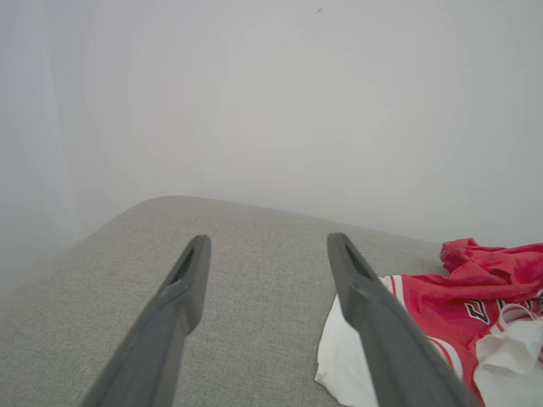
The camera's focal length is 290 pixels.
how far between the spot at x=293, y=74 and the garment @ x=428, y=290
43.4 cm
the depth at the garment @ x=428, y=290?
31.9 cm
Report the depth difference of the spot at x=293, y=74 with respect to the spot at x=288, y=301.
24.5 cm
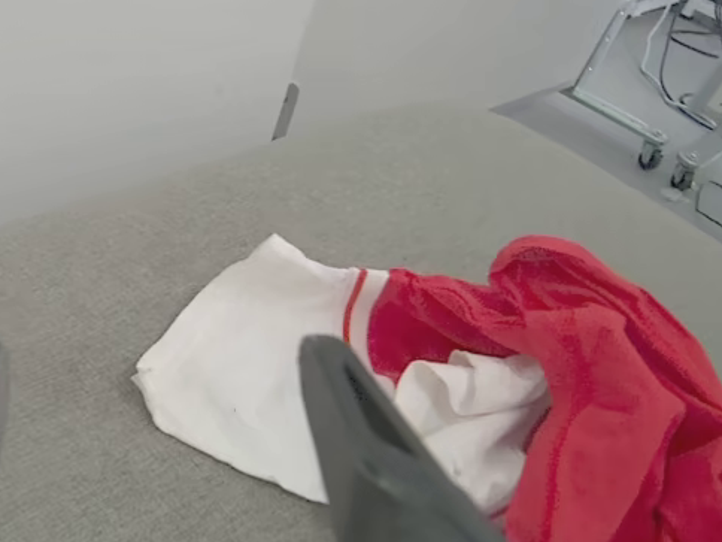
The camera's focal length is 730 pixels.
how far between the garment @ x=625, y=436 and the spot at x=567, y=396
2.6 cm
the depth at the spot at x=243, y=193?
48.5 cm
Report the depth difference of the spot at x=600, y=129 with respect to the spot at x=130, y=238.
138.4 cm
